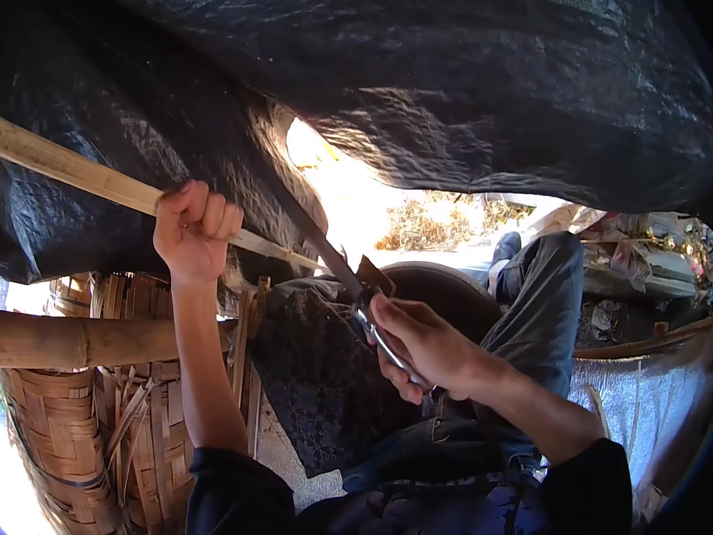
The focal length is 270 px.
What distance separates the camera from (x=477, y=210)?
1.060 m

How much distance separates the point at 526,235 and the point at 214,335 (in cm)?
109.0

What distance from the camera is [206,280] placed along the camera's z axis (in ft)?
0.726

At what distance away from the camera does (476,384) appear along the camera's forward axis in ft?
0.623

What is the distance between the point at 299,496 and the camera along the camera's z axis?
502 mm

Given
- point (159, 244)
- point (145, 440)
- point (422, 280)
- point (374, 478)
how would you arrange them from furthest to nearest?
1. point (422, 280)
2. point (145, 440)
3. point (374, 478)
4. point (159, 244)

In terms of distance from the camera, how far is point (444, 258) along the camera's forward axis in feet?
3.321

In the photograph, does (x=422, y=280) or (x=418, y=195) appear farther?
(x=418, y=195)

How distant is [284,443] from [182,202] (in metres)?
0.621

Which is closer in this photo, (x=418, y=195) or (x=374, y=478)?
(x=374, y=478)

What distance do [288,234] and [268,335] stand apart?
28.6 centimetres

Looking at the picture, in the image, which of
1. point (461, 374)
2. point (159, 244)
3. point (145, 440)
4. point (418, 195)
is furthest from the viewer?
point (418, 195)

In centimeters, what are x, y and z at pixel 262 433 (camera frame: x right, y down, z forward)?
(-22.4, 42.5, 57.1)

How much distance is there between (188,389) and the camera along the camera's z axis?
0.770ft

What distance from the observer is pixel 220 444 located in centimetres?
24.9

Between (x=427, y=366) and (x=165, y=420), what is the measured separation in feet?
2.007

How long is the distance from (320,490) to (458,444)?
1.352 feet

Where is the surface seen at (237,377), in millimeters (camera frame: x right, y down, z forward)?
(-287, 279, 594)

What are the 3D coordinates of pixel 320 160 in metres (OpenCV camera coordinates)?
(-0.180, -0.566, 1.360)

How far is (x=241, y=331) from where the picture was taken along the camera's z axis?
600 mm

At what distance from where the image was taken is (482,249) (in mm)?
1027

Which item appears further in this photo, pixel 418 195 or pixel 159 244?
pixel 418 195

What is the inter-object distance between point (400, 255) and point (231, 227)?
890mm
